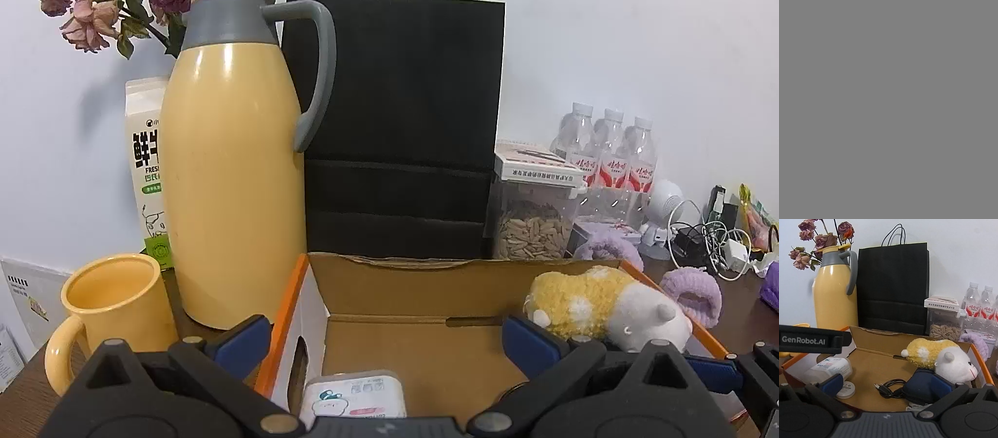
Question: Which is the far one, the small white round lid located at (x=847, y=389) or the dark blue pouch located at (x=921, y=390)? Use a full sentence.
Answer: Of the small white round lid located at (x=847, y=389) and the dark blue pouch located at (x=921, y=390), the more distant from the viewpoint is the small white round lid.

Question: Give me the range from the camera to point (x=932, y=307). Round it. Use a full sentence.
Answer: Point (x=932, y=307) lies at roughly 35 cm from the camera.

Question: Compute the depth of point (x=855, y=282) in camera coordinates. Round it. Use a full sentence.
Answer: The camera depth at point (x=855, y=282) is 34 cm.

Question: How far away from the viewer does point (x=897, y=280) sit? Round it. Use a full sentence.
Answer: The range from the camera to point (x=897, y=280) is 42 cm.

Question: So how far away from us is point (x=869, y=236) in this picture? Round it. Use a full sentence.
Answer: The picture puts point (x=869, y=236) at a depth of 50 cm.

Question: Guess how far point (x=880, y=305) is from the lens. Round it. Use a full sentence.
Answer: Measured from the camera, point (x=880, y=305) is 47 cm away.

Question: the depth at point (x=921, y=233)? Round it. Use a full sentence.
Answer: Seen from the camera, point (x=921, y=233) lies at a depth of 43 cm.

